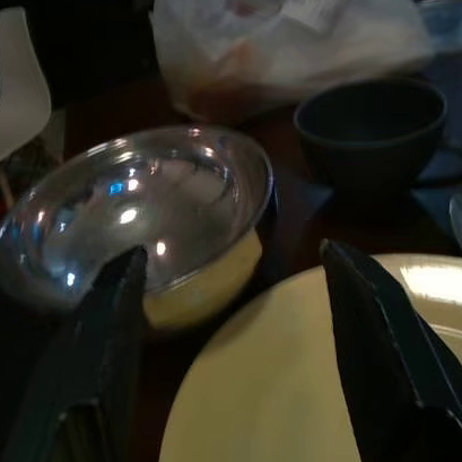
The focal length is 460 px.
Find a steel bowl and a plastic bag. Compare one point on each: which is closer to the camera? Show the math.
Steel bowl: at (181, 191), depth ≈ 30.8 cm
Plastic bag: at (273, 22), depth ≈ 44.2 cm
Compare the depths: 30.8 < 44.2
Answer: steel bowl
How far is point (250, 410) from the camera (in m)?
0.210
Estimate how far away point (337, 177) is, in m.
0.301
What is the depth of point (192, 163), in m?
0.315
